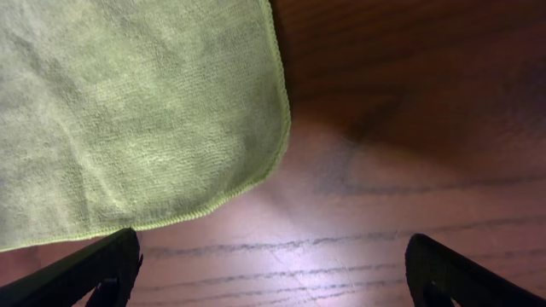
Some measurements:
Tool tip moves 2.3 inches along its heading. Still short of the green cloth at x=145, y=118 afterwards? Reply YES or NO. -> YES
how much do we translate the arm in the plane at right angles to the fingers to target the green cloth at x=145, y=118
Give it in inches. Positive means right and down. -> -3.0, -0.8
